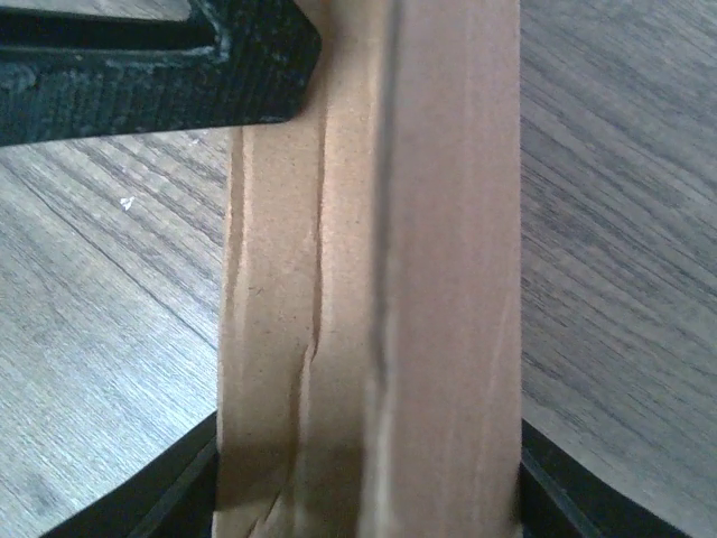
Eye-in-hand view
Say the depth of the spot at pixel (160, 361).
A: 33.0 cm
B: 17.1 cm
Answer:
B
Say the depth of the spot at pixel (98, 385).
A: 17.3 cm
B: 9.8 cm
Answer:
A
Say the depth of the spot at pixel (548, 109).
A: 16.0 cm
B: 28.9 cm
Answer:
A
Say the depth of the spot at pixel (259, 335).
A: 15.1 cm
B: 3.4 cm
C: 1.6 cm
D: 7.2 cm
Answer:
D
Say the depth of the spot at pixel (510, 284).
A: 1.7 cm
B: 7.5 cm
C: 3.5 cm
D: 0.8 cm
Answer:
B
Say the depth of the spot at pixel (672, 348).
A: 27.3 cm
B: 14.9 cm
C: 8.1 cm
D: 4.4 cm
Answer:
B
